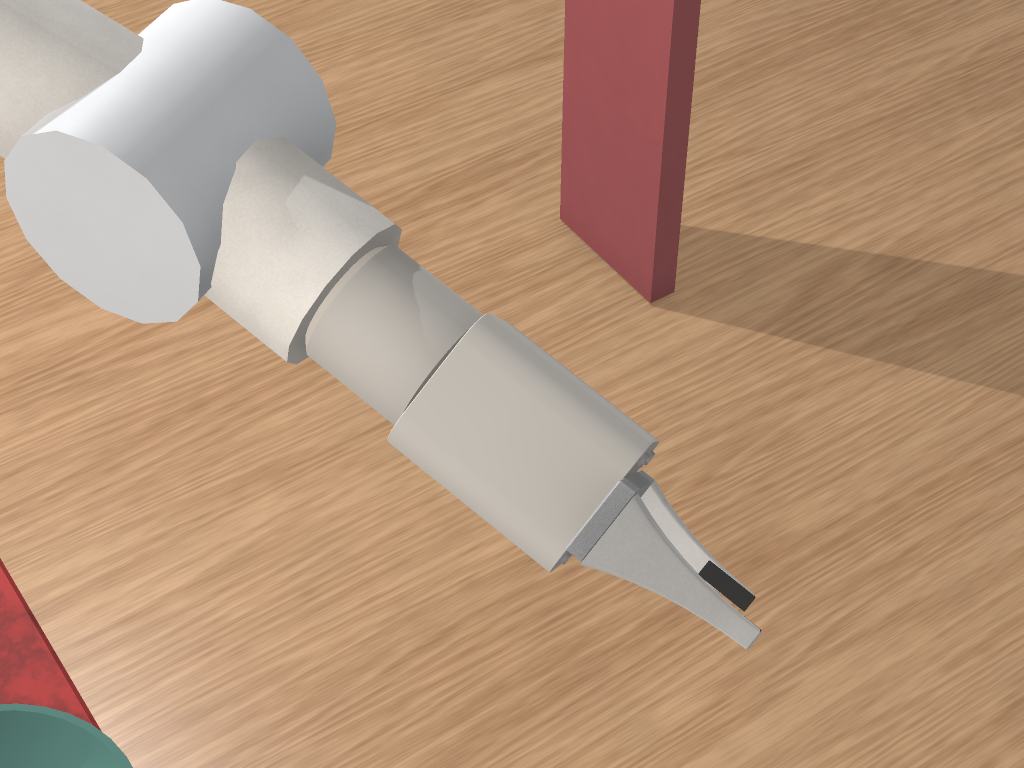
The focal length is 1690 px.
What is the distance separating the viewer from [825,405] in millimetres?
1902

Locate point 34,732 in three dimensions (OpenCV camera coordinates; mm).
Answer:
(-184, 134, 653)

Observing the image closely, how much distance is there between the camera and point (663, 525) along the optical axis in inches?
21.98

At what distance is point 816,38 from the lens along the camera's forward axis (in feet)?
7.872

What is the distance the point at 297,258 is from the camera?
0.500m

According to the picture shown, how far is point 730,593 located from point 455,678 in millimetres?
1123

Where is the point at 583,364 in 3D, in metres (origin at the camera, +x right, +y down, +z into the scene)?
(0.082, -0.022, 1.947)

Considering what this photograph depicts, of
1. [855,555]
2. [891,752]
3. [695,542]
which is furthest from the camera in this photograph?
[855,555]

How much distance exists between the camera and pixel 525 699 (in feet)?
5.352

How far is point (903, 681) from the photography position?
1.645 meters

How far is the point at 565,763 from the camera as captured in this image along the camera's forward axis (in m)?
1.582

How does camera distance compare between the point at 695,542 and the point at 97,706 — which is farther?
the point at 97,706

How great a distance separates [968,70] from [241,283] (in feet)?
6.604

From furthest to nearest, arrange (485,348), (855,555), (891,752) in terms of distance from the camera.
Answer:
(855,555) > (891,752) > (485,348)

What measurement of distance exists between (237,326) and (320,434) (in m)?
0.205

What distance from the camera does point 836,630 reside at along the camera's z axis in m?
1.687

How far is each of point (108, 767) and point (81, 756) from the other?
0.047 ft

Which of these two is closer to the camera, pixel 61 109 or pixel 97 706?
pixel 61 109

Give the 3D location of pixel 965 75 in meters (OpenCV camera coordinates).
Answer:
(0.627, -0.426, 2.337)

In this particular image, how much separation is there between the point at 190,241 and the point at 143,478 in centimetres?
137.7

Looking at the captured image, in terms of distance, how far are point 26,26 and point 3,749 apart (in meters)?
0.294

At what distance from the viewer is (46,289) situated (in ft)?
6.685
